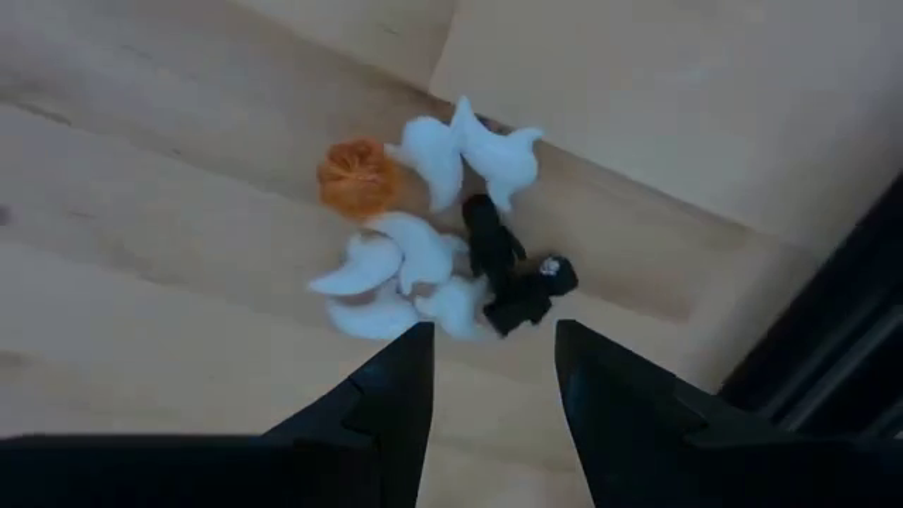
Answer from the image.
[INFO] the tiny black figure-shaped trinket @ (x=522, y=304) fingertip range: 44 millimetres.
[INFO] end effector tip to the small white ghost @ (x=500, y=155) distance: 51 millimetres.
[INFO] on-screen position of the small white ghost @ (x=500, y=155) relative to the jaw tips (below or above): Above.
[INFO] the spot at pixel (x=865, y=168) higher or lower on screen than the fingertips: Higher.
